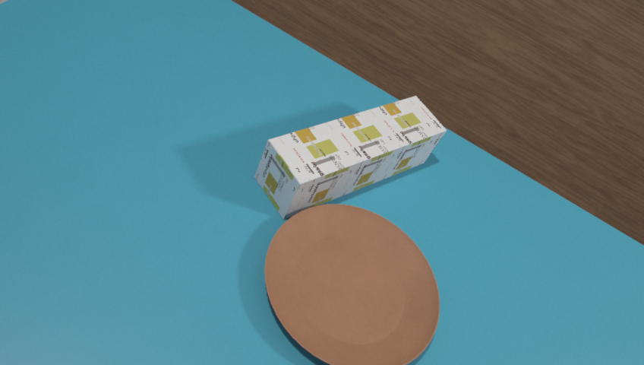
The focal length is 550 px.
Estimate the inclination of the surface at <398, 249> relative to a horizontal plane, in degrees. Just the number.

23

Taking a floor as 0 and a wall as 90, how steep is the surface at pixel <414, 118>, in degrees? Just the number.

0

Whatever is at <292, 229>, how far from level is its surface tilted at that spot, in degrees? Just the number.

26

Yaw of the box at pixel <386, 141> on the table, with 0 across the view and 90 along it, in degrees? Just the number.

35

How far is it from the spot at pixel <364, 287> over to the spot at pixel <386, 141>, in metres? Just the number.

0.16

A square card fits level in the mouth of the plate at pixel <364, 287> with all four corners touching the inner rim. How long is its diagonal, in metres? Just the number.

0.18

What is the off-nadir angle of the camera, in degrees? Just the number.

42

